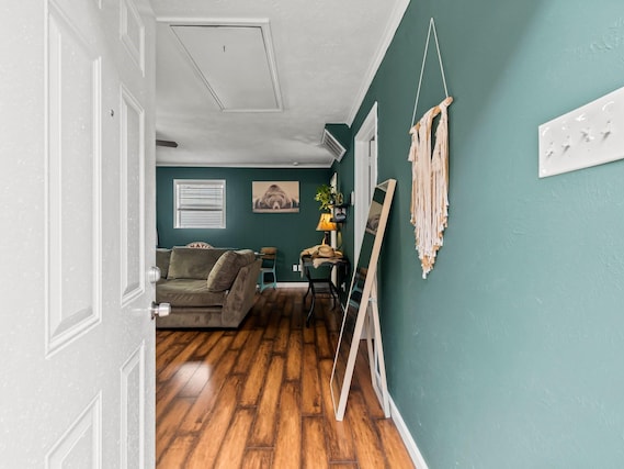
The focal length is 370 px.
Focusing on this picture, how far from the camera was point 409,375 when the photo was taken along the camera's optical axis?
191 cm

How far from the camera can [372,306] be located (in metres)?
2.19

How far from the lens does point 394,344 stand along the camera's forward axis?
2.21 m

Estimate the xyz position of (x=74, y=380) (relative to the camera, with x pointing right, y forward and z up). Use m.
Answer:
(-0.45, 0.71, -0.28)

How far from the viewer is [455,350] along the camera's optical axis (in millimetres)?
1340

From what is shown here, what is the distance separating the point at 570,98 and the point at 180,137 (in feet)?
16.1

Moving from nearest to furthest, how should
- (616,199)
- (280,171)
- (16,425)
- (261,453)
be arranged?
1. (16,425)
2. (616,199)
3. (261,453)
4. (280,171)

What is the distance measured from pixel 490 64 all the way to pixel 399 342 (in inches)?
59.0

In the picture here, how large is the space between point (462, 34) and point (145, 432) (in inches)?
64.9

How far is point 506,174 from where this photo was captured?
3.29ft

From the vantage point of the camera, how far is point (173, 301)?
404 centimetres

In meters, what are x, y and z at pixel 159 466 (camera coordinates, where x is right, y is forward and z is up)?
(-0.70, 1.72, -1.06)

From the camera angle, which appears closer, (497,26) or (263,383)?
(497,26)

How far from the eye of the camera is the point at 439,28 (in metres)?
1.46

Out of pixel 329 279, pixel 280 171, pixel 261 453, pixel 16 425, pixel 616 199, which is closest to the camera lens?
pixel 16 425

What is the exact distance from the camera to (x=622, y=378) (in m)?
0.64

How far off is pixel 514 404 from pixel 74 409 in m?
1.02

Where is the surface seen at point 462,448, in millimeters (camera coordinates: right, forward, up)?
(520, 1283, -740)

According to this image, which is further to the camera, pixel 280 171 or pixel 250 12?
pixel 280 171

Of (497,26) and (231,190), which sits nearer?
(497,26)

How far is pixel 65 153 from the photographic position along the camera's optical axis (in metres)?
0.69

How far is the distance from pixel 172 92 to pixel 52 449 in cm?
326

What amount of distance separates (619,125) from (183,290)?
13.3 ft
